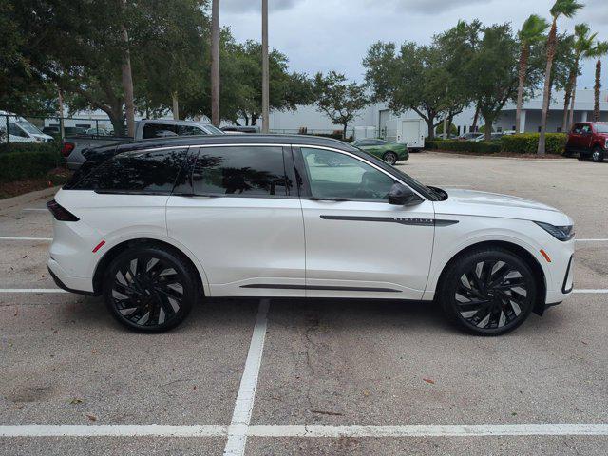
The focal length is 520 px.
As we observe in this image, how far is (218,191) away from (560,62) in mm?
40411

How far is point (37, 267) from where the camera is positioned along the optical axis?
674 centimetres

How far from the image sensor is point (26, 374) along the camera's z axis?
388 cm

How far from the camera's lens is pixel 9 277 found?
627cm

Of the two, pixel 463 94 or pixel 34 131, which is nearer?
pixel 34 131

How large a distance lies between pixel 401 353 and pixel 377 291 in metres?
0.56

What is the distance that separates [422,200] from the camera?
445cm

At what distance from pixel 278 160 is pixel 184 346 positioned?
1801mm

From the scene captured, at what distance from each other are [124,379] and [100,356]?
498mm

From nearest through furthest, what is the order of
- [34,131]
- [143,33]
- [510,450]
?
[510,450] → [143,33] → [34,131]

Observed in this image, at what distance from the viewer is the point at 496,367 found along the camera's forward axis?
4047 millimetres

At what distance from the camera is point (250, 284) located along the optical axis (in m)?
4.52

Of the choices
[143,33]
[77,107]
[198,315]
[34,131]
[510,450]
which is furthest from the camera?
[77,107]

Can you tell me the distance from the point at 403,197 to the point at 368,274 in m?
0.72

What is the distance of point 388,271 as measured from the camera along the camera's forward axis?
4449 mm

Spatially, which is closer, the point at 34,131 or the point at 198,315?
the point at 198,315

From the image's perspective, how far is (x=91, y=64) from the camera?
12.9 meters

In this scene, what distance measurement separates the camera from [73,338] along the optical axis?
4.54 metres

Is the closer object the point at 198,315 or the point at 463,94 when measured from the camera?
the point at 198,315

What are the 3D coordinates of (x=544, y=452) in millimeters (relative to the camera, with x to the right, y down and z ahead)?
(1395, 1301, 2996)

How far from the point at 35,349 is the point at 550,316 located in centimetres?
477

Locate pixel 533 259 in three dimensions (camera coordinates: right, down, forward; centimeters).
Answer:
(199, 28, 450)

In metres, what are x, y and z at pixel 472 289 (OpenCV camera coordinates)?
(1.46, 0.53, 4.47)
